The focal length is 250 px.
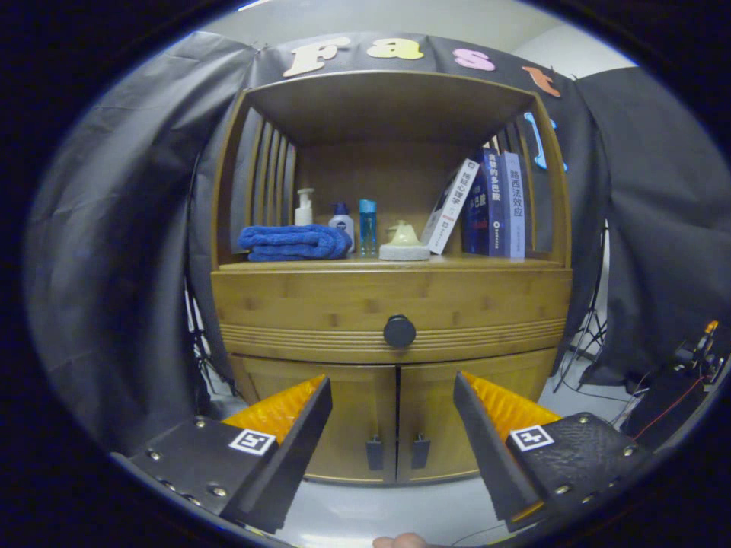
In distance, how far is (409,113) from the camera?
448 mm

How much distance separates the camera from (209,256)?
0.664 metres

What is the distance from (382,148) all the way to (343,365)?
25.01 inches

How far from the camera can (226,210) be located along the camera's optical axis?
0.344 m

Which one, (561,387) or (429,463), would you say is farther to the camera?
(561,387)

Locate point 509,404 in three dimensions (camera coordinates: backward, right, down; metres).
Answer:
(-0.090, 0.068, 0.073)

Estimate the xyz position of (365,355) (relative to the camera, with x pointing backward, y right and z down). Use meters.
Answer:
(-0.321, -0.003, 0.126)

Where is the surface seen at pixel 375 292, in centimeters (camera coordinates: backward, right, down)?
(-30.9, 1.2, 2.6)

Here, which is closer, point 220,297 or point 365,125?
point 220,297

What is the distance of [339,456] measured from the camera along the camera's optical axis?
0.364 m

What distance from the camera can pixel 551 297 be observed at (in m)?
0.293

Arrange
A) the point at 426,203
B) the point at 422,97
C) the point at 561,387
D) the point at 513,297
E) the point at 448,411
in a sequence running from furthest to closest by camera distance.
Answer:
the point at 561,387 > the point at 426,203 > the point at 422,97 > the point at 448,411 > the point at 513,297

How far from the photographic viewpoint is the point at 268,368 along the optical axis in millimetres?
339

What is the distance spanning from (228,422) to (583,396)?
55.95 inches

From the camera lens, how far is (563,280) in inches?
11.34

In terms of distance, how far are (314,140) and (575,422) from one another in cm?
77.2

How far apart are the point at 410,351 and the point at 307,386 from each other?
0.699 feet

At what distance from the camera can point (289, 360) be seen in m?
0.338

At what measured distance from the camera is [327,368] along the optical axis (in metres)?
0.329

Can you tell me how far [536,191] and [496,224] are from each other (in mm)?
123

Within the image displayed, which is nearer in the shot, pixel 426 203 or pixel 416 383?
pixel 416 383

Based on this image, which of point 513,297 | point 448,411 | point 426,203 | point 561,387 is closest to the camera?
point 513,297

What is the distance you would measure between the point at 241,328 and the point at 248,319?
0.023 meters
